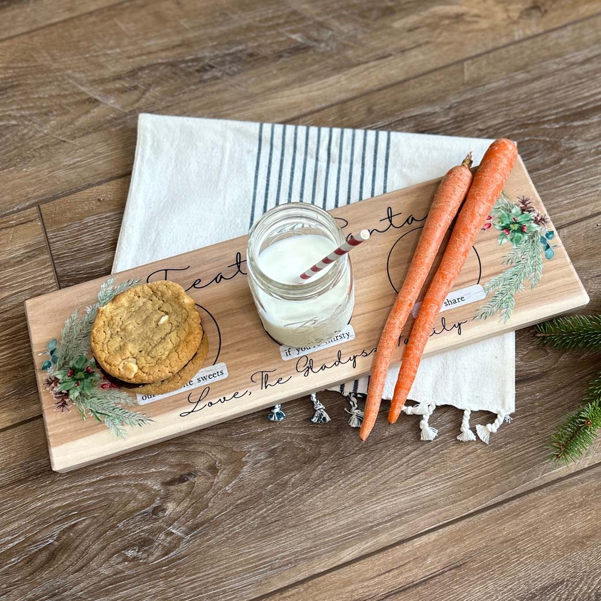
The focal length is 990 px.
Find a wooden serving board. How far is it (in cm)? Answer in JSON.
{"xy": [260, 352], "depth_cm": 77.2}
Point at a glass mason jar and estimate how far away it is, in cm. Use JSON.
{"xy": [306, 297], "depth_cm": 69.4}
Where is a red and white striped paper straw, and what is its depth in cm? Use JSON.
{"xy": [336, 253], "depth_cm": 65.8}
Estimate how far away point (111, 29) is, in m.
0.929
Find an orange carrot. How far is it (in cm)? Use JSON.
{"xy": [453, 259], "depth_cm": 77.2}
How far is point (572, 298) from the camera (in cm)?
77.9
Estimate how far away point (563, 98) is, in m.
0.890
